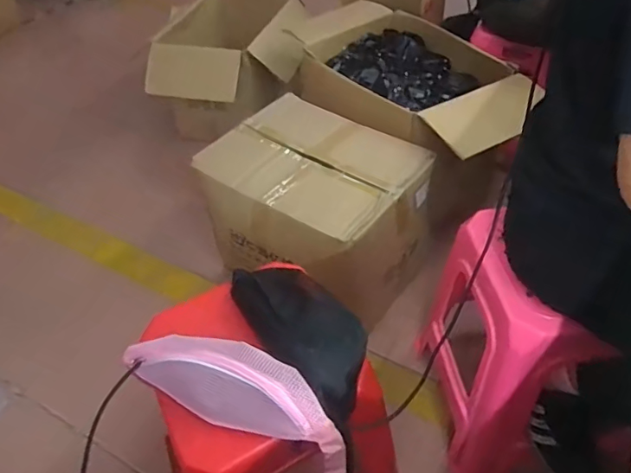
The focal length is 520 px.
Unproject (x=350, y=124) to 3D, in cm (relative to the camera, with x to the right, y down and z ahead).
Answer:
(9.0, -29.5, 133.8)

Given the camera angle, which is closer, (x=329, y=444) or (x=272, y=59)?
(x=329, y=444)

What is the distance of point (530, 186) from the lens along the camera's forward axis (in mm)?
787

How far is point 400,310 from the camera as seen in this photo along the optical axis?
4.658 ft

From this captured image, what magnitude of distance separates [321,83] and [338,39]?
0.176 m

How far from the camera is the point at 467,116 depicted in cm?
125.5

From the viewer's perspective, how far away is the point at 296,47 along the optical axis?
69.33 inches

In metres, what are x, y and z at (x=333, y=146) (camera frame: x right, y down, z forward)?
(0.047, -0.233, 1.322)

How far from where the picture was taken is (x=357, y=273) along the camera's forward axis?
3.935 feet

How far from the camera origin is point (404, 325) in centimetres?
138.2

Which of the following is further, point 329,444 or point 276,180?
point 276,180

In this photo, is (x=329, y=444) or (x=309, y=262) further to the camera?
(x=309, y=262)

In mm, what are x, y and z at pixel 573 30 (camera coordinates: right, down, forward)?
(313, -251, 615)

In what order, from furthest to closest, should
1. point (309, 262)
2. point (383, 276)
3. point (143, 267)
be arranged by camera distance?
point (143, 267), point (383, 276), point (309, 262)

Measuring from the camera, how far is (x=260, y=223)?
1.216 metres

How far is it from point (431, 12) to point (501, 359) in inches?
63.16

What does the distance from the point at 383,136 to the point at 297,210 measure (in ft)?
0.991

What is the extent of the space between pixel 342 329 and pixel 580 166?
0.379 m

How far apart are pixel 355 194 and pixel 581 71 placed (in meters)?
0.636

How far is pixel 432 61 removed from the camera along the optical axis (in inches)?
64.43

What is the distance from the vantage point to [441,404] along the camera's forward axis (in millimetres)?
1146

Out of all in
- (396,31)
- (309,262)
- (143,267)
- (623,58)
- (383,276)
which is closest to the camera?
(623,58)

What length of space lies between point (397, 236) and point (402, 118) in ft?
1.100
